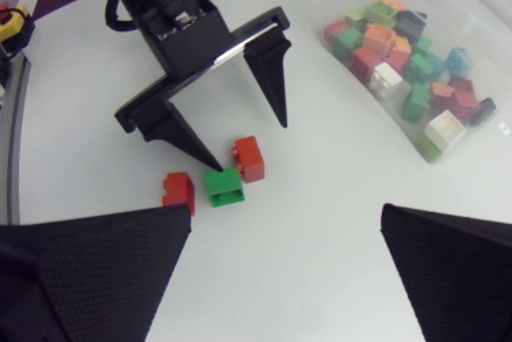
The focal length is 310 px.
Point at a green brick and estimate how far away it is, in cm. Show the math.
Position in the image: (222, 182)
Edges: (205, 191), (242, 182)
Apparent span = √((242 - 205)² + (191 - 182)²) = 38 px
True span ≈ 3.3 cm
Distance = focal length × true span / apparent span = 310 × 3.3 / 38 = 26.9 cm
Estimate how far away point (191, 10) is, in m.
0.20
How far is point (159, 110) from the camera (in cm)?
22.5
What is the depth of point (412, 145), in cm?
32.7
